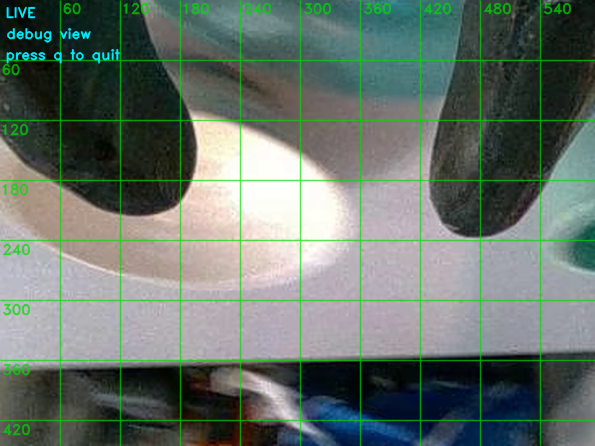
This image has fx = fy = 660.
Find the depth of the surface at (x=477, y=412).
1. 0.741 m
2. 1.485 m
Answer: 1
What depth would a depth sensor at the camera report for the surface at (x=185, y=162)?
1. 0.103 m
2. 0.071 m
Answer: 1
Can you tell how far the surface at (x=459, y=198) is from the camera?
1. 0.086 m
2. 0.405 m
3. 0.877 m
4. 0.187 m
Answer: 1
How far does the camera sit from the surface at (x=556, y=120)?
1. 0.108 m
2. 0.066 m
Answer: 2
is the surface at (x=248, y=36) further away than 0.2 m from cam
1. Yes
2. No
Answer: 1
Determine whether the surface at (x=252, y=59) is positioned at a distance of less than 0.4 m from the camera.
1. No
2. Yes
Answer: 2
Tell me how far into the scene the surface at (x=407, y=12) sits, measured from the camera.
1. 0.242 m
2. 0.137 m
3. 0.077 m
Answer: 1
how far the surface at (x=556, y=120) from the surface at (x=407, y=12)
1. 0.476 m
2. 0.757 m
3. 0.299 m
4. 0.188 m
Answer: 4
